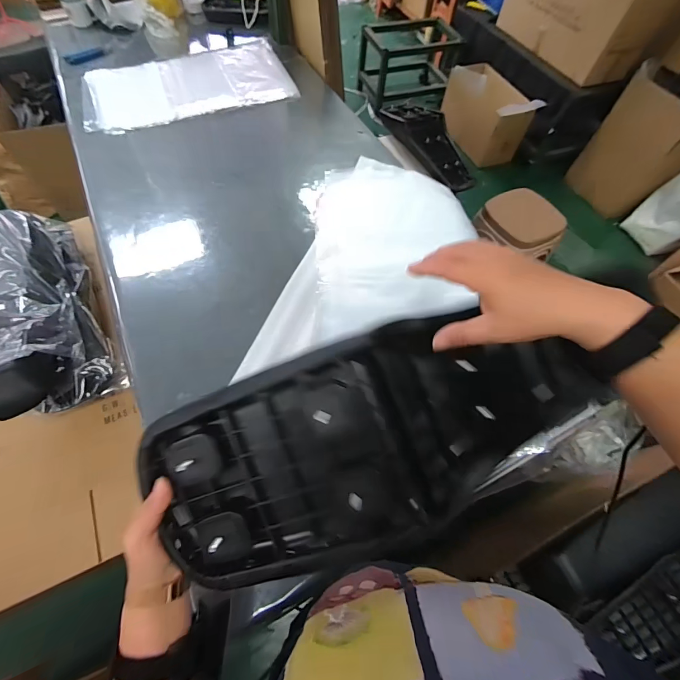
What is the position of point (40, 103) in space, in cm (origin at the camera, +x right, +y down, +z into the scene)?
(-132.4, -104.7, 149.8)

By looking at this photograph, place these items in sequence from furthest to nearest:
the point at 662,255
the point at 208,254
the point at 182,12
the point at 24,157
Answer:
the point at 662,255, the point at 24,157, the point at 182,12, the point at 208,254

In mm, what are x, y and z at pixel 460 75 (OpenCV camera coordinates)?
(738, -1631, 2147)

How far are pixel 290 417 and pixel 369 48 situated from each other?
2.774 m

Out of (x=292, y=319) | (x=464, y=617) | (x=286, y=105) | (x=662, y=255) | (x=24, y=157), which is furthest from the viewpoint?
(x=662, y=255)

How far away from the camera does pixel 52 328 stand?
0.777 metres

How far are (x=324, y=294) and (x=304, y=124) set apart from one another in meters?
0.667

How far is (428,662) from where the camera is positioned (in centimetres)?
23.7

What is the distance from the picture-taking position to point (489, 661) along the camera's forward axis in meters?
0.228

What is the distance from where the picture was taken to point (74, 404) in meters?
0.777

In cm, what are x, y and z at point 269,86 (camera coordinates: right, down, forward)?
(-23.0, -82.1, 111.5)

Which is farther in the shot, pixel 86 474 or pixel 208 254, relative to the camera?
pixel 86 474

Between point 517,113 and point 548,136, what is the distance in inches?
8.84

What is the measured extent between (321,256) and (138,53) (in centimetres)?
124.8

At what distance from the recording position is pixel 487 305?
0.311 meters

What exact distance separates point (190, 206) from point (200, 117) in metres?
0.364

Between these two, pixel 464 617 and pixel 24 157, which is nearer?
pixel 464 617

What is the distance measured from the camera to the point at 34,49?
155.6cm

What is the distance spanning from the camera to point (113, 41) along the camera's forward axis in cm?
126.1

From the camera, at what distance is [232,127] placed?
1.031m

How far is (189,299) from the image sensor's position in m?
0.723

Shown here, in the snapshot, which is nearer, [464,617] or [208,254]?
[464,617]

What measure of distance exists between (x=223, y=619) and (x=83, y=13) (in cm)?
185.5
